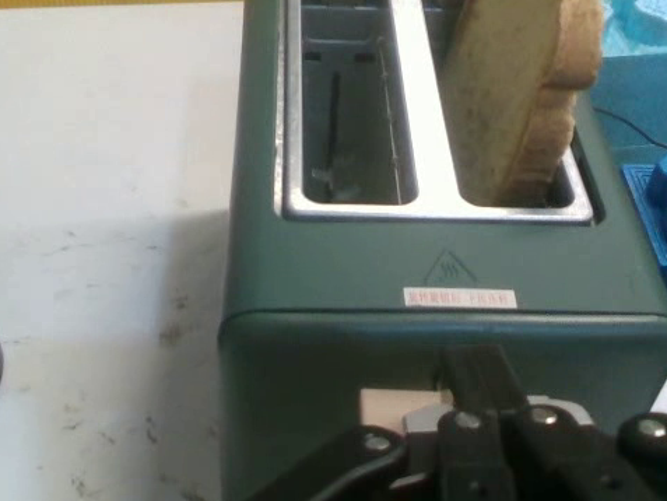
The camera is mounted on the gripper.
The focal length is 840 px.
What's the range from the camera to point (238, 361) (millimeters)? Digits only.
227
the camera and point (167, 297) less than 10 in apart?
no
